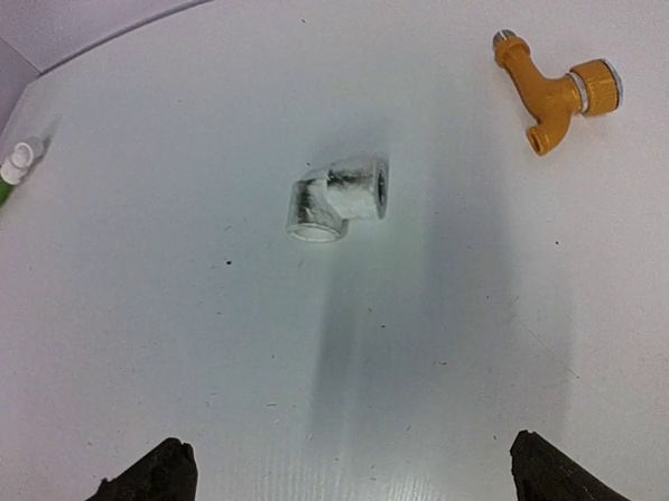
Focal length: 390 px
Which way, and how far, should the hand shift sideways to be centered on the white pipe fitting at 340,193? I need it in cm.
0.8cm to the left

Should the arm shift up or down, in the image from its camera, to be aimed at the white pipe fitting at 340,193?
up

Going 11cm along the direction the fingers point: short of the white pipe fitting at 340,193 still? Reply YES or NO.
YES

